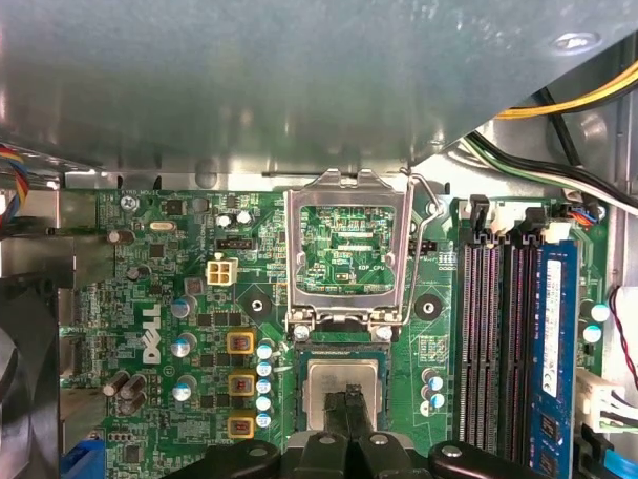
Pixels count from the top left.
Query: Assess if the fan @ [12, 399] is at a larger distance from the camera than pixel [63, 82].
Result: Yes
